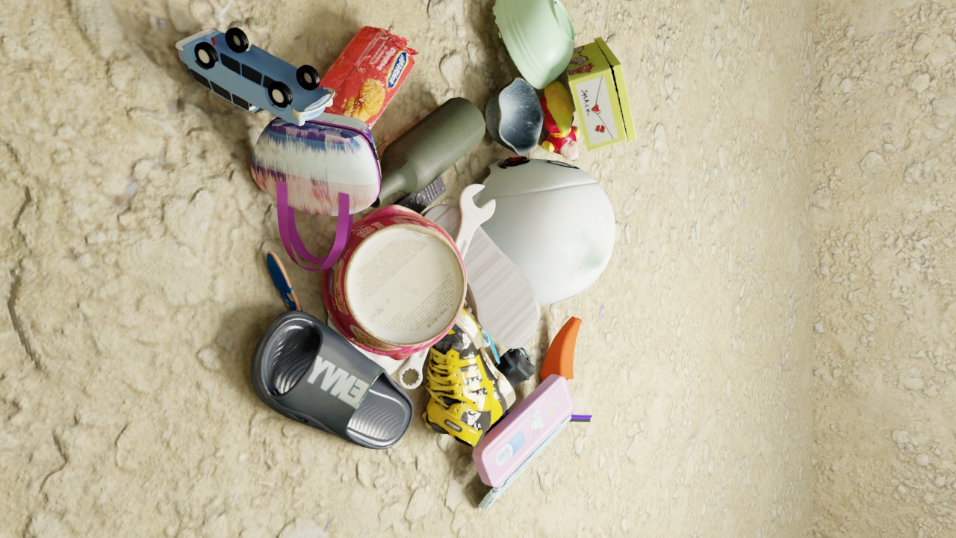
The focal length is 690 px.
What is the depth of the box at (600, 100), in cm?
109.1
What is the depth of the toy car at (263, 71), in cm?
65.8
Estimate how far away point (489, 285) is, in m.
0.891
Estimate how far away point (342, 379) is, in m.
0.752
